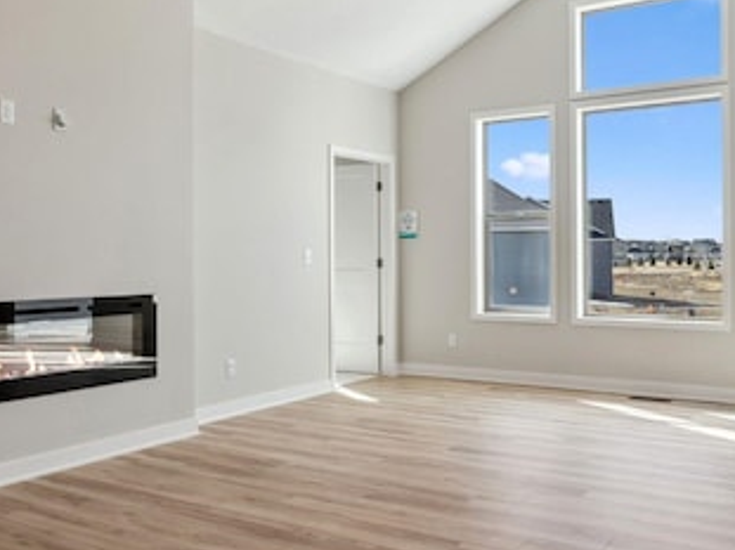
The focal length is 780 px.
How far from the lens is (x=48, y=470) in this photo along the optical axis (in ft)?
14.3

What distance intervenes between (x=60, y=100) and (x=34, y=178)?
47 centimetres

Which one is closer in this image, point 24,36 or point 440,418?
point 24,36

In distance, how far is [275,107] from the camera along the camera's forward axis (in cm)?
618

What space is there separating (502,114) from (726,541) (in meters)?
4.73

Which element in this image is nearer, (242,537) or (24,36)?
(242,537)

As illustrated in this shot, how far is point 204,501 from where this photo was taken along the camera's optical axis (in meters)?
3.80

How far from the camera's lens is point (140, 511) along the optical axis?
12.1ft

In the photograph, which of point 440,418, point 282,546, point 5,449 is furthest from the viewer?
point 440,418

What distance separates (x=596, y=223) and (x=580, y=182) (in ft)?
1.26

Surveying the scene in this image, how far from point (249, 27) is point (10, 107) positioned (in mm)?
2055

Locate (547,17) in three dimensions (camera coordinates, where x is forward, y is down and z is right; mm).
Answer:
(6783, -2300, 1607)

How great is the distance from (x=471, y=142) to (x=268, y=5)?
2497 mm

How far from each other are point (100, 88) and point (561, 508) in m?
3.43

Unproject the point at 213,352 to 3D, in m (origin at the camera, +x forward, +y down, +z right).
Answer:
(5.68, 0.55, -1.09)

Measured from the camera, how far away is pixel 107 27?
463 centimetres

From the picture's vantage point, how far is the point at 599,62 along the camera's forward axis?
6.62m

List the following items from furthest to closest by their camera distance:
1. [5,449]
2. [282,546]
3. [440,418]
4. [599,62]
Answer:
[599,62] > [440,418] > [5,449] > [282,546]

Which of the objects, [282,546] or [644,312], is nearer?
[282,546]

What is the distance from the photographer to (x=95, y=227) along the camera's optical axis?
15.1ft

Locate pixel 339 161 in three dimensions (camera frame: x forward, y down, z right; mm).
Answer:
(7699, -1133, -269)

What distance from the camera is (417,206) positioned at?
757 centimetres

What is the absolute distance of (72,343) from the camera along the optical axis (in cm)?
450
